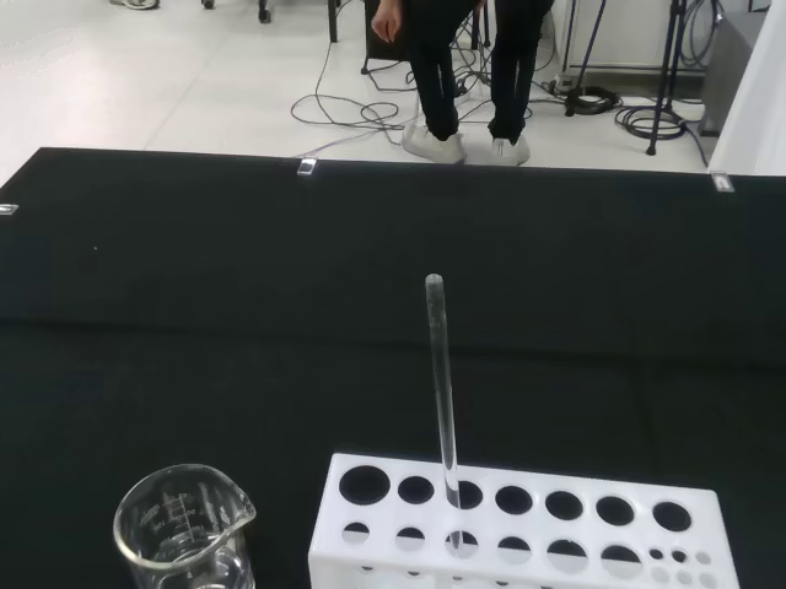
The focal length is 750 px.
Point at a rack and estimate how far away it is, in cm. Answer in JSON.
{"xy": [527, 528], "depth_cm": 42.0}
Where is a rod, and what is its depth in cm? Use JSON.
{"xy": [440, 381], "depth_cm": 37.4}
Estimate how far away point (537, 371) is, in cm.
64.3
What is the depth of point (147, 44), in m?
3.18
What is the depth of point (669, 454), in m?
0.57
